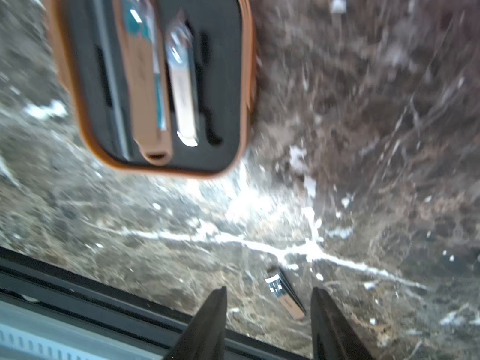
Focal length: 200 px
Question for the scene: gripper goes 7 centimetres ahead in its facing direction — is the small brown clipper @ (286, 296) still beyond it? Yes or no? no
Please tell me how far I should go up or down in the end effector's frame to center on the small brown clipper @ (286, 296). down by 7.4 centimetres
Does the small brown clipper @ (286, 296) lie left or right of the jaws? right
